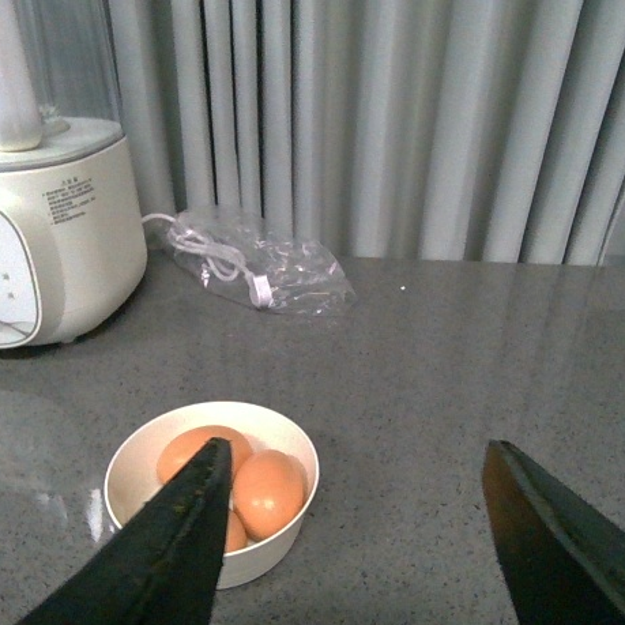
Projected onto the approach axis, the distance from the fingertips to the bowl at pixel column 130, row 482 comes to 0.153 m.
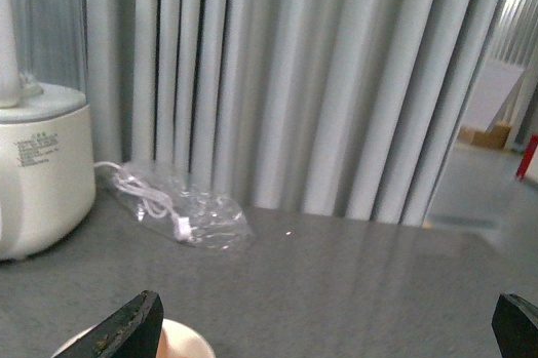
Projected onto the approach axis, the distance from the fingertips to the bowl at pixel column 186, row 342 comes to 0.164 m.
